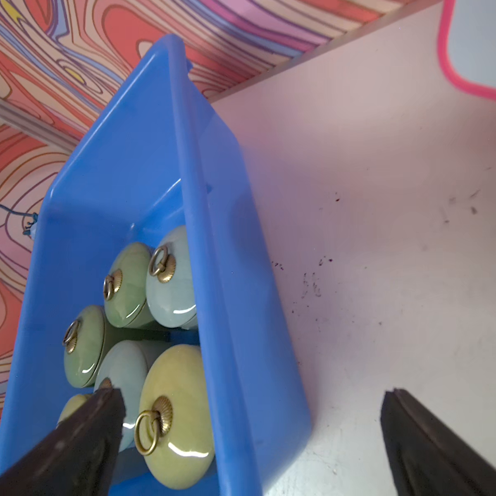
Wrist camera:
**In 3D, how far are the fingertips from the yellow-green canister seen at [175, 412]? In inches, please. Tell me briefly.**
roughly 4.4 inches

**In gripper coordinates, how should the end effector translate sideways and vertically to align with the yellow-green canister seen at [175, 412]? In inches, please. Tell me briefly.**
Go 2.2 inches left and 3.2 inches down.

